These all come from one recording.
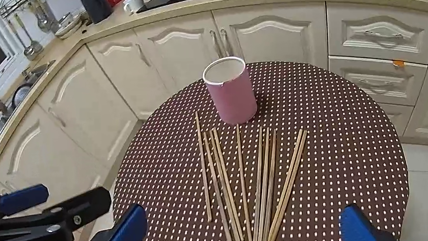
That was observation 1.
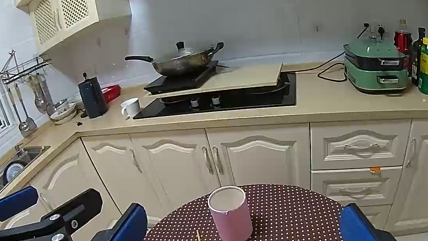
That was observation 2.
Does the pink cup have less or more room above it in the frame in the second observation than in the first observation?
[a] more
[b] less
a
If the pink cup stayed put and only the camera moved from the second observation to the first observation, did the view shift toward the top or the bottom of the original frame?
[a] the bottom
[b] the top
a
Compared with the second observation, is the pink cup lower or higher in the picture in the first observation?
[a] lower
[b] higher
b
